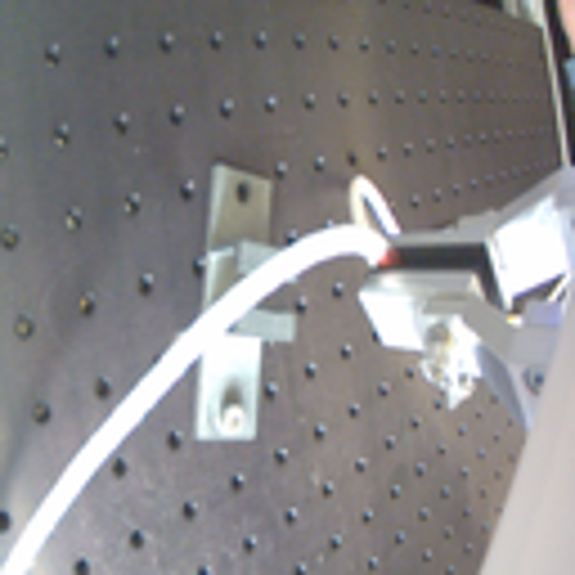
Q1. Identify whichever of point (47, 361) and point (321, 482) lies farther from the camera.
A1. point (321, 482)

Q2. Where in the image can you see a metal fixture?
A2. (235, 213)

